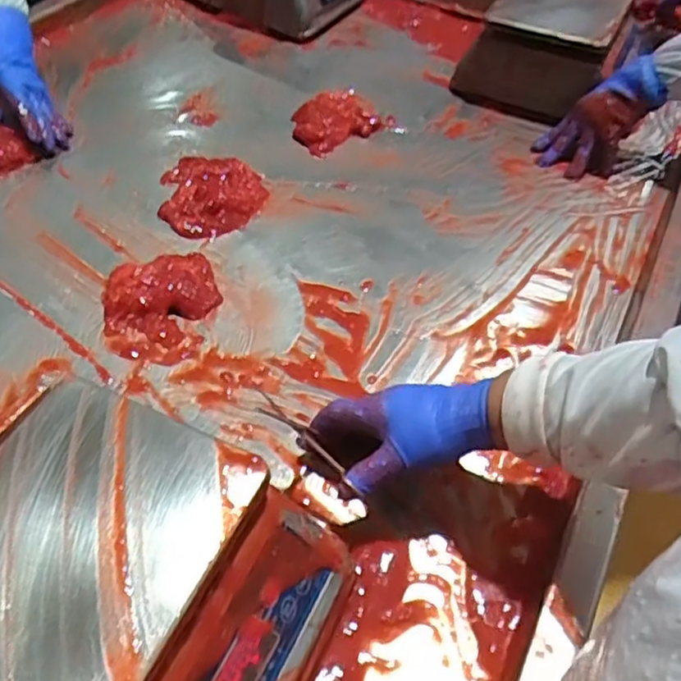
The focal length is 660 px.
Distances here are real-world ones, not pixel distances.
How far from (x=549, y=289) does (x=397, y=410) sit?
32.5cm

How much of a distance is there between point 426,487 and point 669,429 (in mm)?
247

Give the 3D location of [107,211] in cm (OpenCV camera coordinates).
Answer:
(-30.0, -16.7, 84.5)

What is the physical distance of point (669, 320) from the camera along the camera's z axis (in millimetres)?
698

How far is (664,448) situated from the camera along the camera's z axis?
421 mm

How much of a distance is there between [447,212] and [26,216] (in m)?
0.530

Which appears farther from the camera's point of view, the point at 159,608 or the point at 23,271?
the point at 23,271

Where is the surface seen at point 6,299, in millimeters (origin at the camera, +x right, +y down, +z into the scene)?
(-373, -45, 731)

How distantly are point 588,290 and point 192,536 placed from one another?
0.545 m

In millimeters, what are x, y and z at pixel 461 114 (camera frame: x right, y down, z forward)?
(180, -337, 978)

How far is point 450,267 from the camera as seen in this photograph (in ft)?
2.597

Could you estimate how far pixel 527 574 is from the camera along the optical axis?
1.816 feet

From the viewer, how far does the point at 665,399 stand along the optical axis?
1.387ft

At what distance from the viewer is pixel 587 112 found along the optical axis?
2.903 feet

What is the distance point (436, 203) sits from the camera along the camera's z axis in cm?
86.4

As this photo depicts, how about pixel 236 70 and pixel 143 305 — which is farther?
pixel 236 70

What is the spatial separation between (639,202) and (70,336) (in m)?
0.736

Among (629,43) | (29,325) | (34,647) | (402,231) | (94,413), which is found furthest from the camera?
(629,43)

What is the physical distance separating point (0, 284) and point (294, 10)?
0.654 meters

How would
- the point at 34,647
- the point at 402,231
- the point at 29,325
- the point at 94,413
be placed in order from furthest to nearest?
the point at 402,231 > the point at 29,325 > the point at 94,413 > the point at 34,647

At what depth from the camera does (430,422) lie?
53.4 centimetres

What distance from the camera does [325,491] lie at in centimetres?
60.4

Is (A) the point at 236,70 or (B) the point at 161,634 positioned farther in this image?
(A) the point at 236,70
